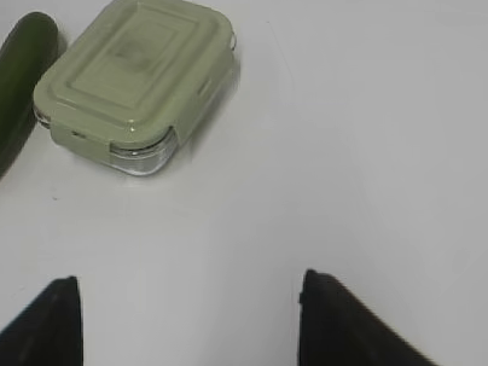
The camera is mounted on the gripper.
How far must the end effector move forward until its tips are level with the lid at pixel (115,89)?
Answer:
11.2 in
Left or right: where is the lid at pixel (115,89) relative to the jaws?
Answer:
left
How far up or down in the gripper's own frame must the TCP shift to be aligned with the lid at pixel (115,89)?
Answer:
1.0 in down
